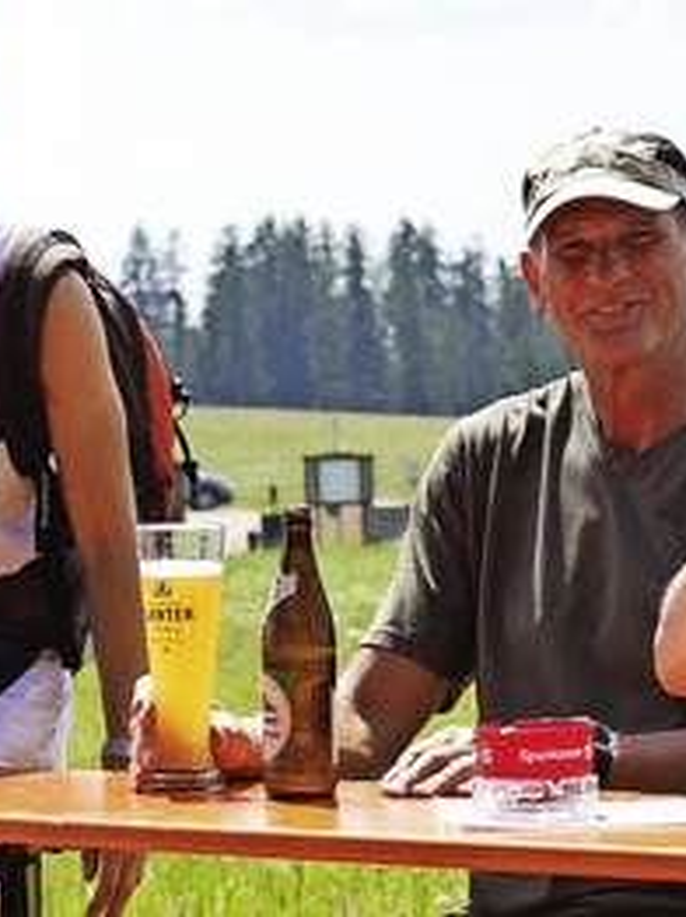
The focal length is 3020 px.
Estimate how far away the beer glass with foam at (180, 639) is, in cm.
423.0
